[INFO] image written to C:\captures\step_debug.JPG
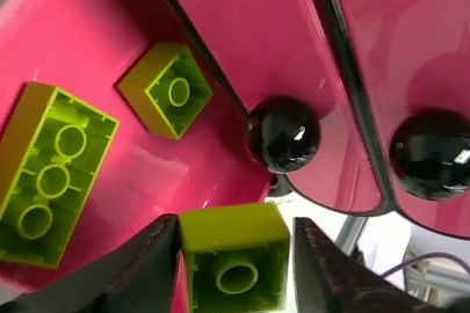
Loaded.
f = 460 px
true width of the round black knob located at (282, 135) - 2.7 cm
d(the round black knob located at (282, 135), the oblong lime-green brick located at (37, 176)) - 9.1 cm
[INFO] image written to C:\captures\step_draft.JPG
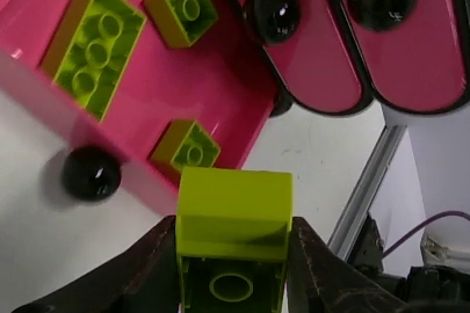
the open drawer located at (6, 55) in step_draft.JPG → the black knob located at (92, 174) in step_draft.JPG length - 6.9 cm
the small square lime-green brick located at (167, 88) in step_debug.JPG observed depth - 20.6 cm
